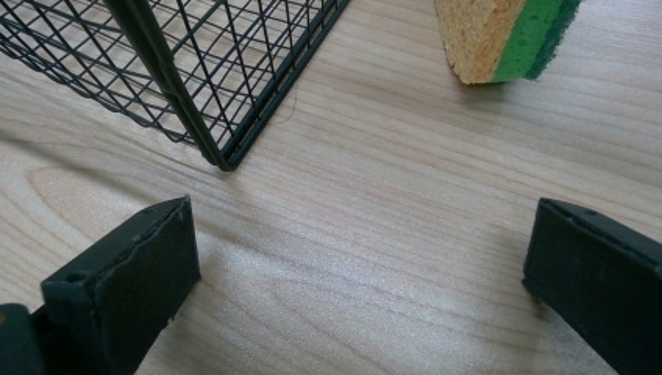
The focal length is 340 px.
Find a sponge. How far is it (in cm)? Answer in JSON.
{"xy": [501, 35], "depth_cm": 10.2}
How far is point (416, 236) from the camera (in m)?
0.099
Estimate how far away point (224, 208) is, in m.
0.104
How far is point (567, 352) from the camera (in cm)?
8.6
